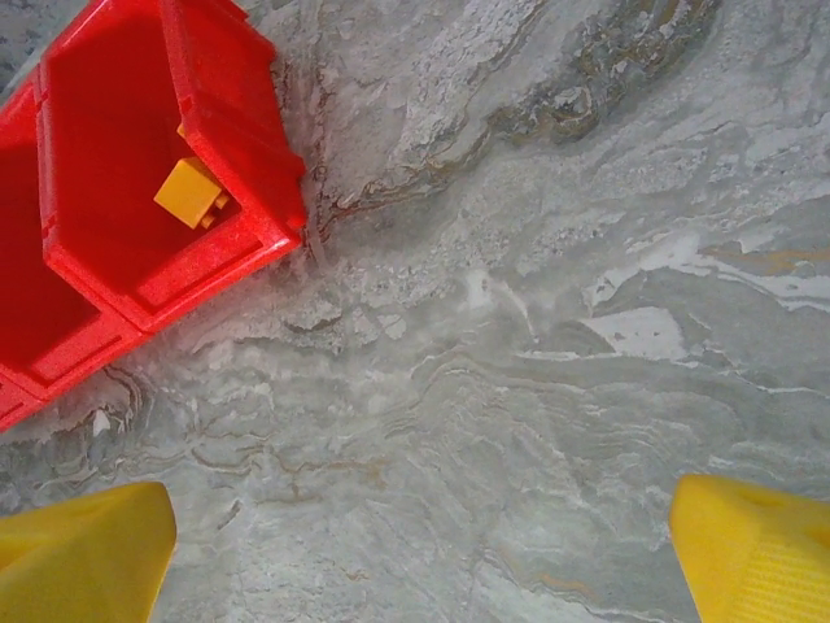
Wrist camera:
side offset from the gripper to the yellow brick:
Left 13.5 centimetres.
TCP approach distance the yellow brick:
23.4 centimetres.
